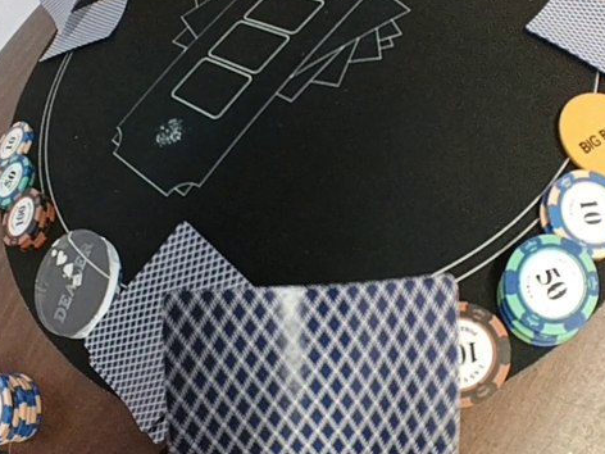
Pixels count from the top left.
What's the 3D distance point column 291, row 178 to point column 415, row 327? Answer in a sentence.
As the crow flies, point column 291, row 178 to point column 415, row 327 is 5.7 inches.
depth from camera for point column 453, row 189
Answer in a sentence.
Point column 453, row 189 lies at roughly 7.1 inches from the camera.
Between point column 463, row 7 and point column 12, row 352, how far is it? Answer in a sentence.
The distance from point column 12, row 352 to point column 463, row 7 is 13.5 inches.
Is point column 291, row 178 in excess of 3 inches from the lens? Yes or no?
Yes
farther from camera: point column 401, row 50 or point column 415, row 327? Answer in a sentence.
In this photo, of point column 401, row 50 and point column 415, row 327, the more distant one is point column 401, row 50.
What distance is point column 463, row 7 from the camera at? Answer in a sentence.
The scene depth at point column 463, row 7 is 8.5 inches.
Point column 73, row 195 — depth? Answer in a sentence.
Point column 73, row 195 lies at roughly 9.6 inches from the camera.
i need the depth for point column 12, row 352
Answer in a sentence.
The distance between the lens and point column 12, row 352 is 8.6 inches.
